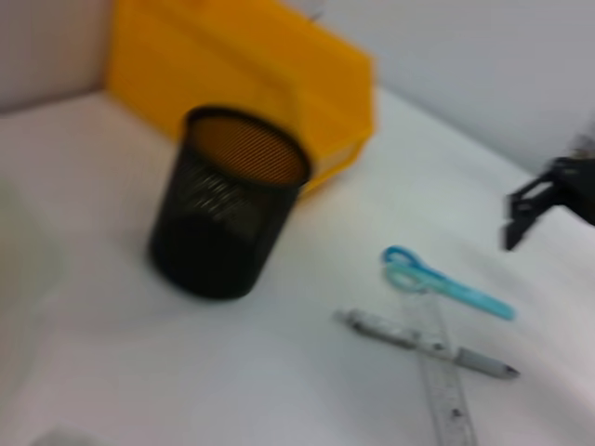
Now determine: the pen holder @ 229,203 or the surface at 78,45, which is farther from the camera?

The surface at 78,45

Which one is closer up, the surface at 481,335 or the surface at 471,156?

The surface at 481,335

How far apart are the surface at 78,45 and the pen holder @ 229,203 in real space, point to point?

Approximately 242 millimeters

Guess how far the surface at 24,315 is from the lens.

Approximately 301 millimeters

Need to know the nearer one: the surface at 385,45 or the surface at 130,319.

The surface at 130,319

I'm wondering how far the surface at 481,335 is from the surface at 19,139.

Approximately 384 millimeters

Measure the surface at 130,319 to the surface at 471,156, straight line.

Approximately 559 millimeters

